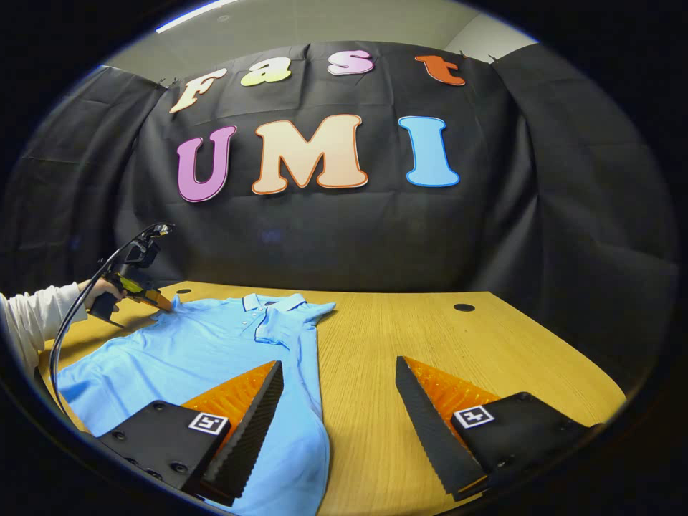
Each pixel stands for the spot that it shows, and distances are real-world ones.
Input: The point at (522, 342) from the point at (363, 198), distance?
Output: 0.587 meters
Input: The point at (163, 216) from the point at (370, 276), distance?
Output: 0.853 meters
Input: The point at (225, 313) from the point at (393, 106), distance?
Output: 0.862 meters
Input: What's the range from the camera to the point at (370, 276)?
Output: 0.704 meters
Input: Along the viewing direction, how far away is the point at (522, 342)?
Output: 0.303 meters
Input: Determine whether the point at (225, 313) is located at a distance greater than 0.2 meters from the camera. Write 1 for yes and 0 for no.
Output: 1
Input: Where along the depth axis is the point at (485, 203), counting from the camera?
Output: 0.617 meters
